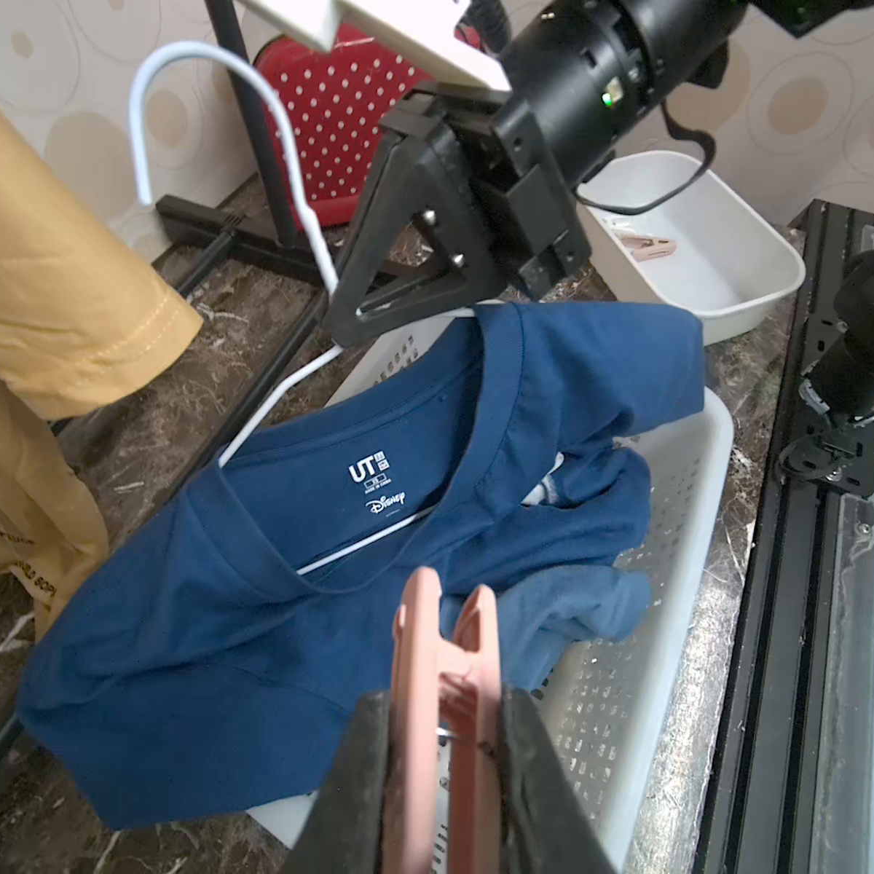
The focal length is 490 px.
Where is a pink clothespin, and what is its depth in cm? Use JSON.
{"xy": [441, 644], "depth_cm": 9.8}
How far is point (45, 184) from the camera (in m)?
0.15
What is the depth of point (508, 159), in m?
0.17
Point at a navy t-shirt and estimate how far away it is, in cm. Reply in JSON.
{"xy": [234, 627], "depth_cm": 25.7}
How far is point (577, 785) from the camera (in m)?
0.27
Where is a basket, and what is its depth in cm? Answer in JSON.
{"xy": [669, 575], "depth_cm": 29.8}
